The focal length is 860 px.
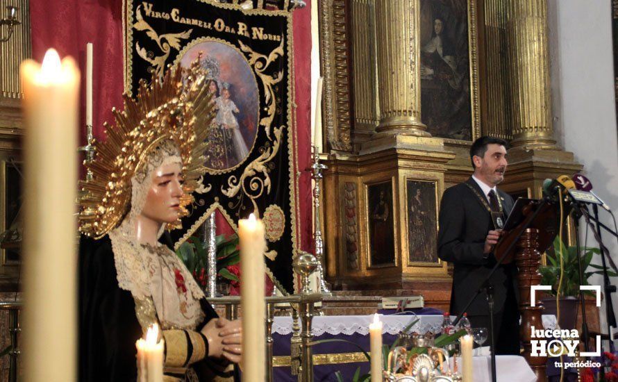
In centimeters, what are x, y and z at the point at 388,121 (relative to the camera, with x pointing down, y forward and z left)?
(-66, 809, -75)

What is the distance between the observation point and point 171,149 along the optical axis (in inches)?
116

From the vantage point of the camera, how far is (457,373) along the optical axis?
112 inches

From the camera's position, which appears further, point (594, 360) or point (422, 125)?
point (422, 125)

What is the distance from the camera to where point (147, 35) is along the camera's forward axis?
6.49m

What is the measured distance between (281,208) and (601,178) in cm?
374

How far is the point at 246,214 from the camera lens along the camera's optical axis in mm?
6844

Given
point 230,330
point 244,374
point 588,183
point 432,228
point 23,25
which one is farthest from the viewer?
point 432,228

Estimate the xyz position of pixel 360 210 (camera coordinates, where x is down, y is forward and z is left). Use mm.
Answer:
(190, 8227, -491)

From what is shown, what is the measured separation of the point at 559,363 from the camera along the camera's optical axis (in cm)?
450

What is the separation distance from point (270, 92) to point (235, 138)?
0.51 m

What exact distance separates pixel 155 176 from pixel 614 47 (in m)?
7.39

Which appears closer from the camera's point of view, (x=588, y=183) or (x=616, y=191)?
(x=588, y=183)

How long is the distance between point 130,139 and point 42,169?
8.53 ft

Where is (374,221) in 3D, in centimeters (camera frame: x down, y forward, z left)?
(29, 810, -62)

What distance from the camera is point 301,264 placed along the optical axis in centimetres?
422

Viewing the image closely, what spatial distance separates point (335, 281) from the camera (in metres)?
8.08

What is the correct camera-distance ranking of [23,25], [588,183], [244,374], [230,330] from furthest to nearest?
1. [23,25]
2. [588,183]
3. [230,330]
4. [244,374]

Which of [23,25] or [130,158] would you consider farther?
[23,25]

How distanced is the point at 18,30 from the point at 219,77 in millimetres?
1588

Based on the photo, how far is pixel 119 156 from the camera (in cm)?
287

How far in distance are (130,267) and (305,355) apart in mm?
1141

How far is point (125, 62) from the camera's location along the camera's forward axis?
6344 mm
